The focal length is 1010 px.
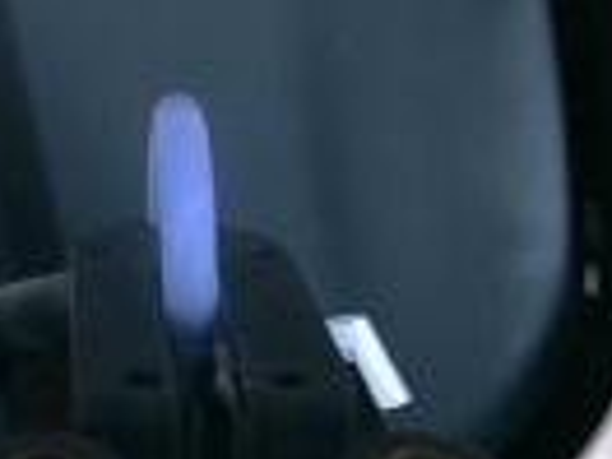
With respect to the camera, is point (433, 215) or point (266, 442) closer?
point (266, 442)

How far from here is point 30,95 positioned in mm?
249

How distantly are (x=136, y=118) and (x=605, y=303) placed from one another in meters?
0.124

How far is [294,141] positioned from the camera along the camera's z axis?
0.857 feet

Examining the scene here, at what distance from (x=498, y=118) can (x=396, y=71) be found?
2.8 cm

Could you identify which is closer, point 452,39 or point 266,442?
point 266,442

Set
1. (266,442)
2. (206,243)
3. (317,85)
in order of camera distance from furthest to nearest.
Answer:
1. (317,85)
2. (206,243)
3. (266,442)

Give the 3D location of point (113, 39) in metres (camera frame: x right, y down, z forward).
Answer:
(-0.048, -0.048, 0.249)

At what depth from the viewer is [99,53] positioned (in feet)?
0.818

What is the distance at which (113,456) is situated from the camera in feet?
0.238

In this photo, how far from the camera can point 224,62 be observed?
0.254m

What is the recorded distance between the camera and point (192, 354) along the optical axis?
95 millimetres

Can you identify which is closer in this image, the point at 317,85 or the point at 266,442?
the point at 266,442

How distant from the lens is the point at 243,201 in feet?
0.861

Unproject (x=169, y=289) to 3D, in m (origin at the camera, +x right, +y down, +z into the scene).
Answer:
(-0.014, 0.006, 0.099)

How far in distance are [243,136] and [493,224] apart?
0.221 ft

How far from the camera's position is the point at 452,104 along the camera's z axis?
0.868 ft

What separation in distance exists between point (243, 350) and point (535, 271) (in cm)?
19.9

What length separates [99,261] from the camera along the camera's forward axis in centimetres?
11.1

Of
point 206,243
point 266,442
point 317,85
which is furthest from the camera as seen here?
point 317,85

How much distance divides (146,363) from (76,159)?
0.179m

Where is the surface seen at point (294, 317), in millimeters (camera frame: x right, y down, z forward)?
(-1, 8, 95)

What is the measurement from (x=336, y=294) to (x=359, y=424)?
0.607ft
